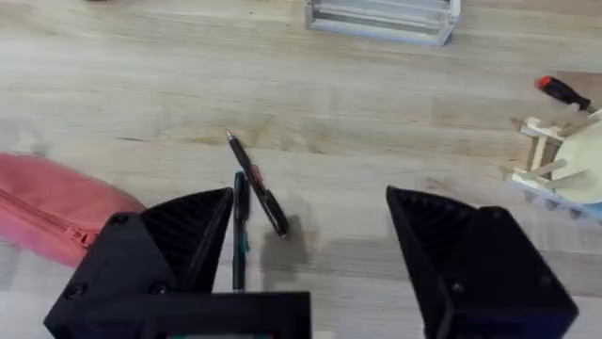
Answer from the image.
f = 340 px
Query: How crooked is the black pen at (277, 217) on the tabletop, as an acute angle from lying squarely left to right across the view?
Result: Roughly 60 deg
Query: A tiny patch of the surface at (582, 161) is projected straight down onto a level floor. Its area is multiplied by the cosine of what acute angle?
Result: Roughly 84 deg
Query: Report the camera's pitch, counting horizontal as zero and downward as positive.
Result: Roughly 75 deg
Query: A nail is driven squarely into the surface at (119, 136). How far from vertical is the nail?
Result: Roughly 0 deg
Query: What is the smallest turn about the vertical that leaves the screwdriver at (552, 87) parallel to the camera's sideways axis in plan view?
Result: Roughly 35 deg
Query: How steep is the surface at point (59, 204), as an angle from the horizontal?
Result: Roughly 47 deg
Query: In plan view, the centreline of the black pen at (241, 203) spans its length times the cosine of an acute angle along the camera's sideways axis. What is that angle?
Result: Roughly 88 deg
